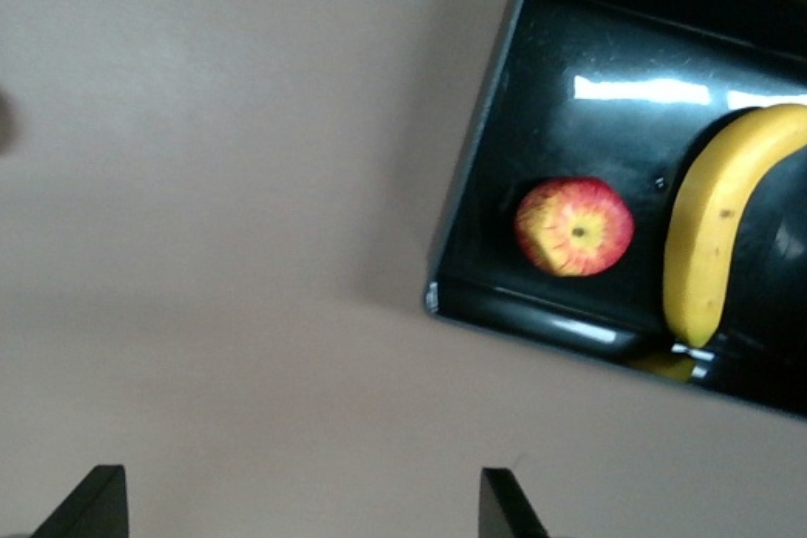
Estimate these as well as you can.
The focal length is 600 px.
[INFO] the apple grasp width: 3.0in.
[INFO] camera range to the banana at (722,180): 16.0in.
